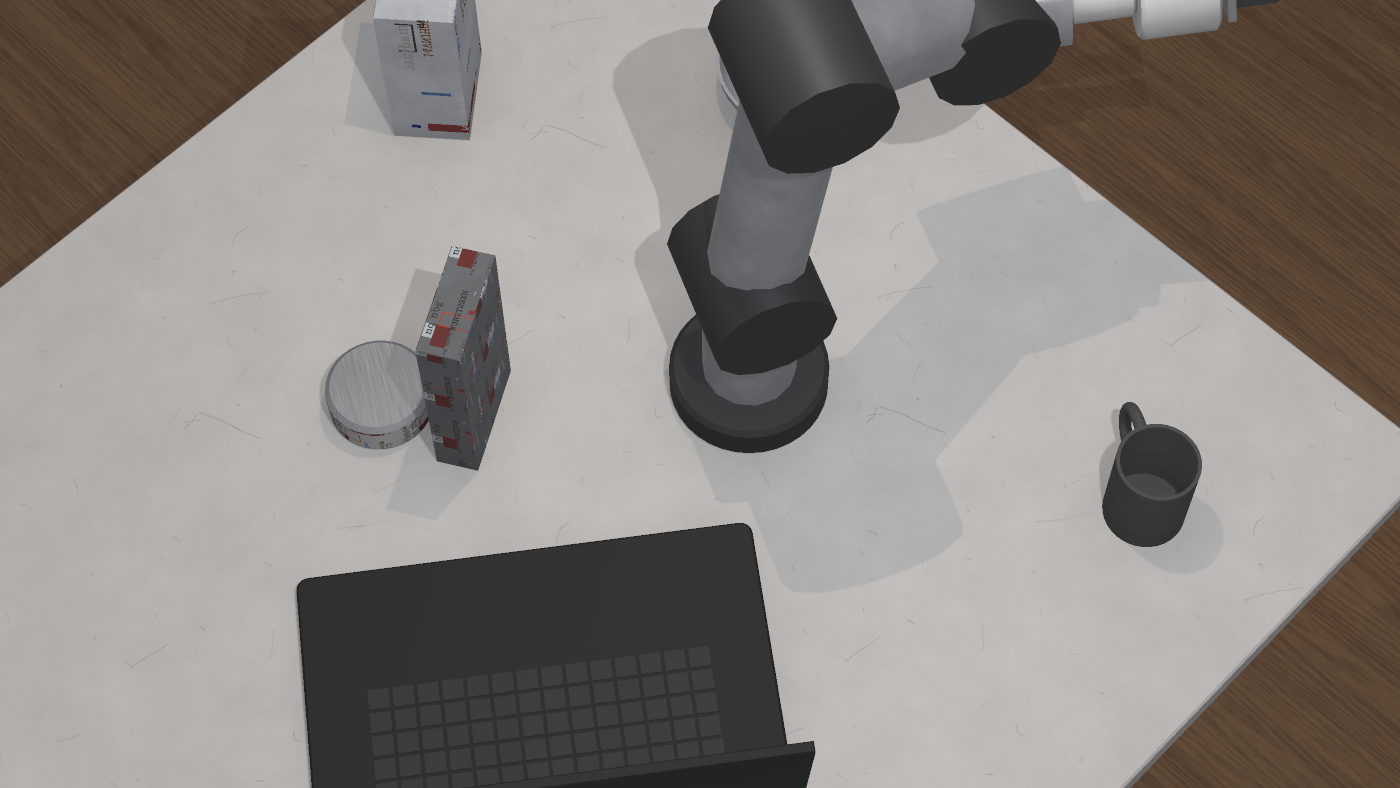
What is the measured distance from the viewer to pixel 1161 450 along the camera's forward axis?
2.155 meters

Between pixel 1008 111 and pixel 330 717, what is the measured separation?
1642mm

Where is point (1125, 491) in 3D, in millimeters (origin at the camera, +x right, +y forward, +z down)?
(326, 2108, 75)

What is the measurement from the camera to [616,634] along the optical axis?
2.122 m

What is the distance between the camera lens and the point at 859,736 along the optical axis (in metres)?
2.095

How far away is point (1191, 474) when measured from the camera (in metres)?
2.136

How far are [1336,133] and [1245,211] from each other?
0.169m

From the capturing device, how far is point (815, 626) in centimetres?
213.7

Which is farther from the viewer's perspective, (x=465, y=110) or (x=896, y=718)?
(x=465, y=110)

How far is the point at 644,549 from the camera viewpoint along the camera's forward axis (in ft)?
7.072

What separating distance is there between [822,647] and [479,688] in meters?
0.266

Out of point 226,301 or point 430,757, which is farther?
point 226,301

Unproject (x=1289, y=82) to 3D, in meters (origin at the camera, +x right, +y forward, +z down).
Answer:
(0.747, 3.483, -0.395)

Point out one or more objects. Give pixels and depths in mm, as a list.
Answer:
- box (429, 65): 2253 mm
- can (376, 395): 2194 mm

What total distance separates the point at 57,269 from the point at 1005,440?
2.618ft

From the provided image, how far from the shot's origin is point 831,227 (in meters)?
2.307

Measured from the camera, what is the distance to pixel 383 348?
2.214 meters

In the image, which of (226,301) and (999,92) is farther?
(226,301)
